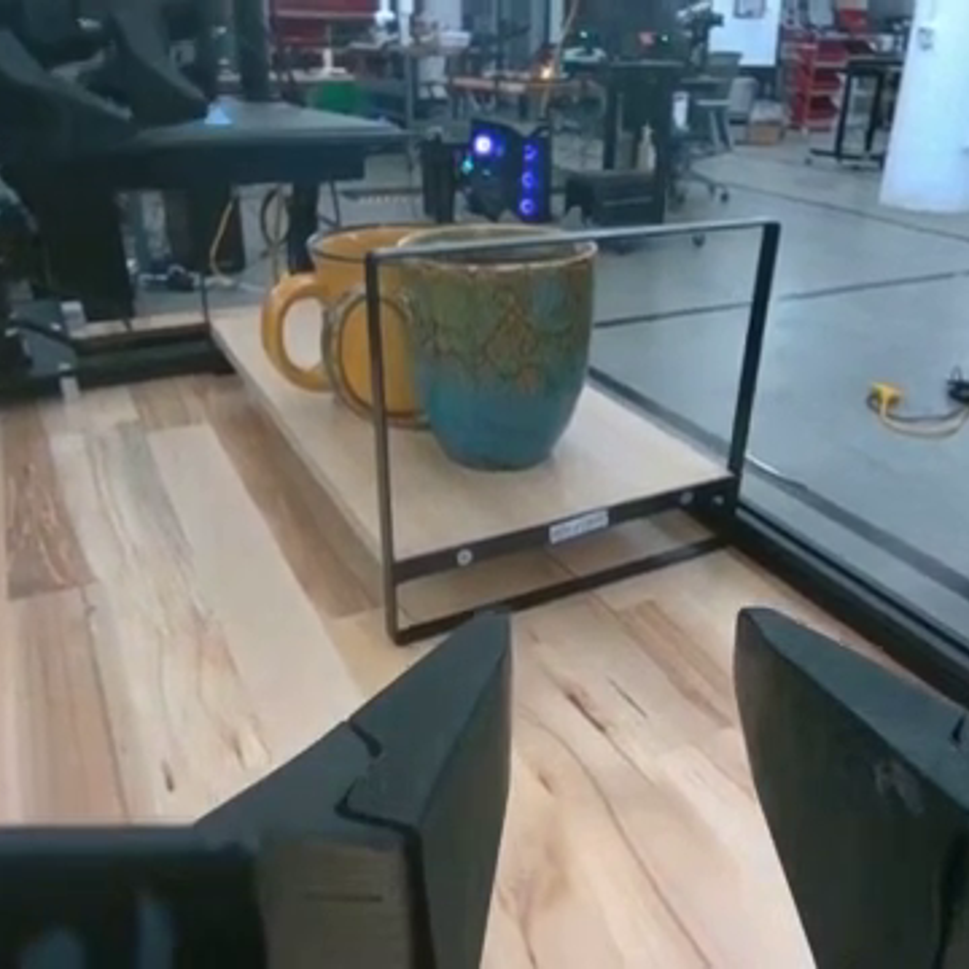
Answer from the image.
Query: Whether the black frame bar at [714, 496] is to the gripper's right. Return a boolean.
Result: true
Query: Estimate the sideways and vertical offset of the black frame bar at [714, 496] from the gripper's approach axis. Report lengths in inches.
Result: 3.3 right / 4.7 down
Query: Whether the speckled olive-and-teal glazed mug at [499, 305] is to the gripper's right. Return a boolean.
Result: false
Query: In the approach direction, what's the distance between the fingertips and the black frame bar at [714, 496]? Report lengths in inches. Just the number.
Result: 14.1
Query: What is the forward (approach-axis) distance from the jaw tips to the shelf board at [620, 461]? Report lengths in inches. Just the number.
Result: 14.6
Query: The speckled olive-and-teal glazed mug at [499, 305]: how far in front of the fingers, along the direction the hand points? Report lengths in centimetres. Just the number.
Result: 32.5
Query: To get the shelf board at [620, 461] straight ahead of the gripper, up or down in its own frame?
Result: down
